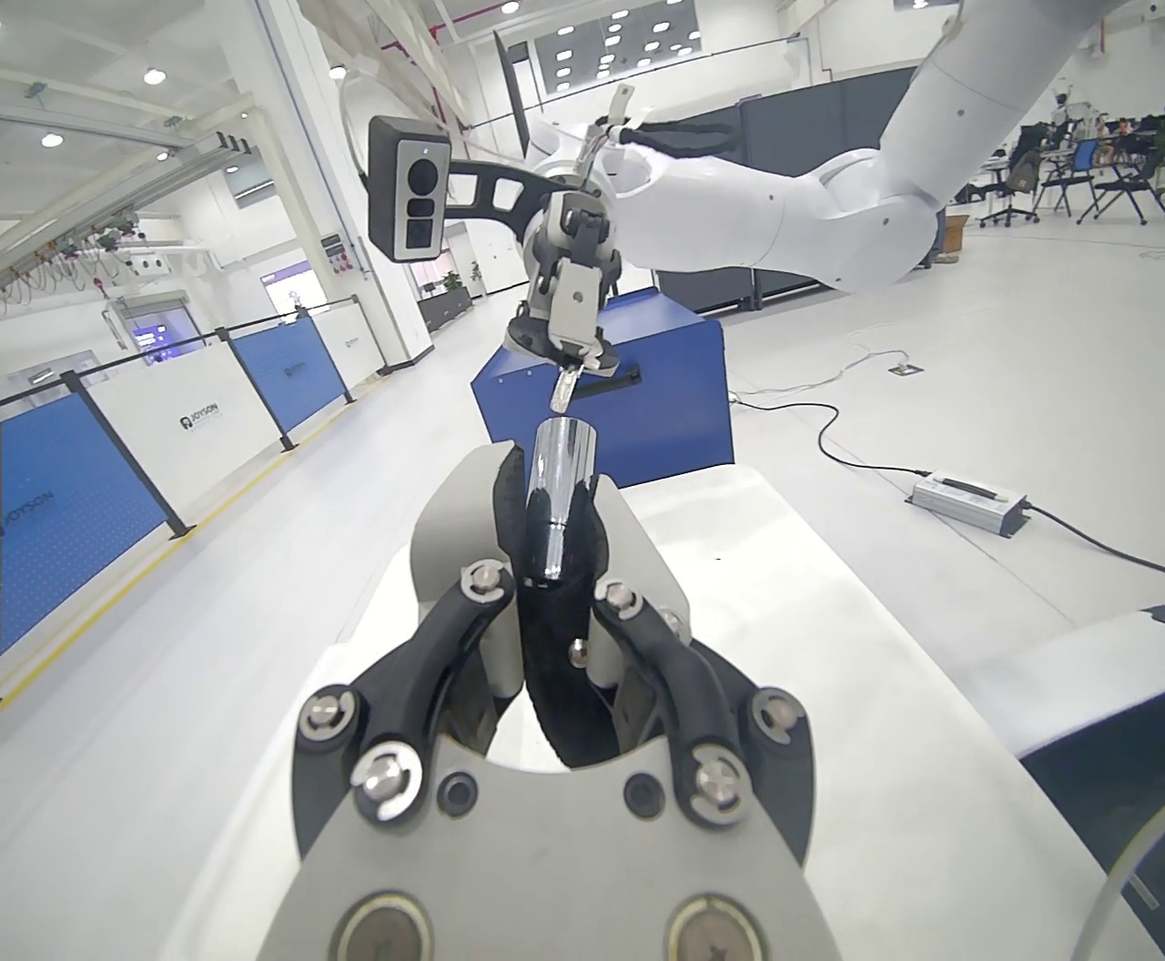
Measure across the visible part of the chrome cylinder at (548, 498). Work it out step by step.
True size ≈ 1.6 cm
Edge pixels: (528, 496), (584, 502)
Size in the image = √((584 - 528)² + (502 - 496)²) = 56 px
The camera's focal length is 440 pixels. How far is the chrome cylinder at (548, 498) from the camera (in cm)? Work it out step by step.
Distance from the camera = focal length × true size / size in the image = 440 × 1.6 / 56 = 12.6 cm
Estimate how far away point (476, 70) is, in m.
6.621
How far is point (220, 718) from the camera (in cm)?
132.9
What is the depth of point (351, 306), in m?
5.874
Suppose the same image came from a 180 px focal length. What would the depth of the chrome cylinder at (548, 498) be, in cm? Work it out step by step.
Distance from the camera = focal length × true size / size in the image = 180 × 1.6 / 56 = 5.1 cm
